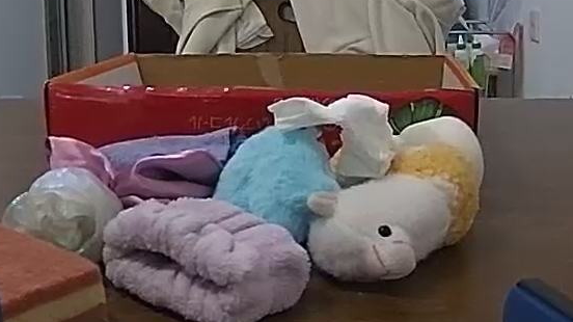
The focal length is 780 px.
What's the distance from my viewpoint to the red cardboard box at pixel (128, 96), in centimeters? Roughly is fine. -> 57 cm
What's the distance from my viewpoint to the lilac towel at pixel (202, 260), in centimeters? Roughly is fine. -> 35 cm
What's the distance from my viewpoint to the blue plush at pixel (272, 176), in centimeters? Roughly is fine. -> 42 cm
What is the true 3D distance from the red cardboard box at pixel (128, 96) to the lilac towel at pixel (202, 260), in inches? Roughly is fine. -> 10 in
